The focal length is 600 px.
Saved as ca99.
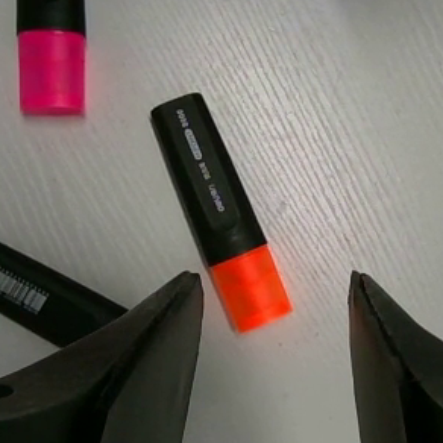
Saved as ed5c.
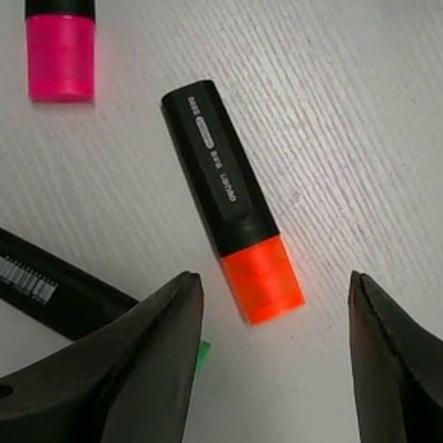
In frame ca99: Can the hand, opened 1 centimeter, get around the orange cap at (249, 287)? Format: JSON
{"estimate": false}
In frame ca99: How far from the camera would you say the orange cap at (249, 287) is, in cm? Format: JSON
{"estimate_cm": 25.5}
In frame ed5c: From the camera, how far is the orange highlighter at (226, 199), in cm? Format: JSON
{"estimate_cm": 24.9}
